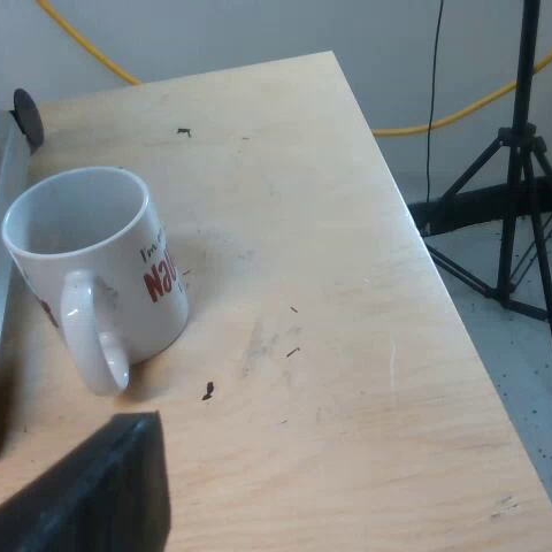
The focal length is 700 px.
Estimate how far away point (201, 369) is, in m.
0.434
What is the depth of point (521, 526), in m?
0.349
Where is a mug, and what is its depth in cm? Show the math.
Position in the image: (94, 270)
Edges: (53, 176), (155, 354)
Apparent span = sqrt((155 - 53)^2 + (354 - 176)^2) = 205 px
Physical span ≈ 12.3 cm
Distance from the camera = focal length * physical span / apparent span = 700 * 12.3 / 205 = 42.0 cm
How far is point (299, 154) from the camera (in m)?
0.596
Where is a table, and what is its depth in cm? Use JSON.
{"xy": [330, 345], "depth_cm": 44.1}
